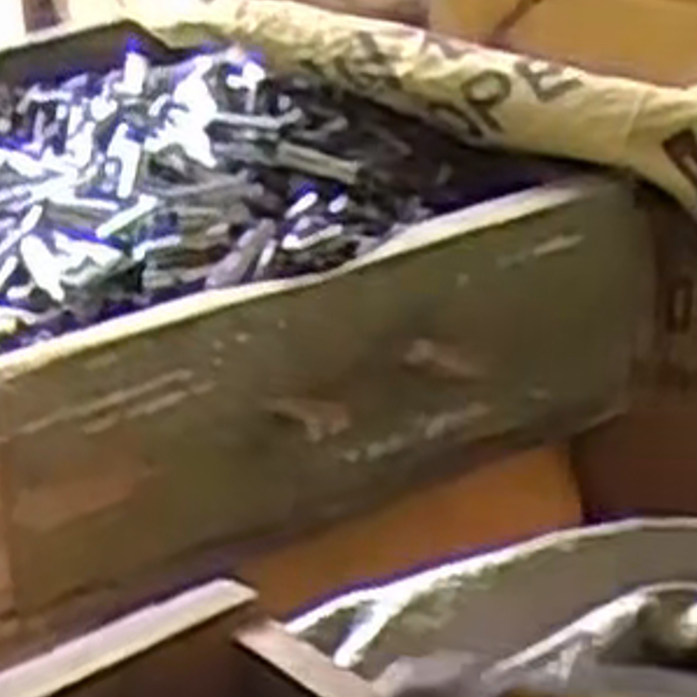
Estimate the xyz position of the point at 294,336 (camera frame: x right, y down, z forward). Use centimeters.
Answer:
(-2.2, -0.5, 69.7)

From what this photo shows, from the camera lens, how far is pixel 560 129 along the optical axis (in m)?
0.777

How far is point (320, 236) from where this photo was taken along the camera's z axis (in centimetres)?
73.7

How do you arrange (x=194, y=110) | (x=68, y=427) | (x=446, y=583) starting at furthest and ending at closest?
(x=194, y=110)
(x=68, y=427)
(x=446, y=583)

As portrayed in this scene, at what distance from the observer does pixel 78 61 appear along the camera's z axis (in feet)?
3.397

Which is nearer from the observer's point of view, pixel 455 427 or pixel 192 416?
pixel 192 416

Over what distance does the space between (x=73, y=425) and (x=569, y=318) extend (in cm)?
24.7

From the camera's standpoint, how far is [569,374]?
0.791m

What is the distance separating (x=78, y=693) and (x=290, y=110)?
1.252ft

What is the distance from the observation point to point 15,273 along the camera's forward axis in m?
0.757

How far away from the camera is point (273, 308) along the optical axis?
0.682m

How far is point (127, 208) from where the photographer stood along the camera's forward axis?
0.759m

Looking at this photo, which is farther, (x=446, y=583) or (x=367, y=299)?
(x=367, y=299)

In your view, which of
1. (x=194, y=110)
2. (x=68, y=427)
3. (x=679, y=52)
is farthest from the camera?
(x=679, y=52)

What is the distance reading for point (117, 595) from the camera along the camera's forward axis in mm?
691

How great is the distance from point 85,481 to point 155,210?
14.1 centimetres

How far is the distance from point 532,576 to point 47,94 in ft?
1.771

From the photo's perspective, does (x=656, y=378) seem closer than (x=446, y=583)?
No

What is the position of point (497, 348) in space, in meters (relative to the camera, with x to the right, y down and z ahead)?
(0.064, 0.000, 0.760)

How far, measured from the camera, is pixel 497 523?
81.2 cm

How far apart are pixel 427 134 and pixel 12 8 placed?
155.9 centimetres

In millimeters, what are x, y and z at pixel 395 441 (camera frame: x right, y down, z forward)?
(20, 40, 742)

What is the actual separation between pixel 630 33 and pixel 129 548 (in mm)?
554
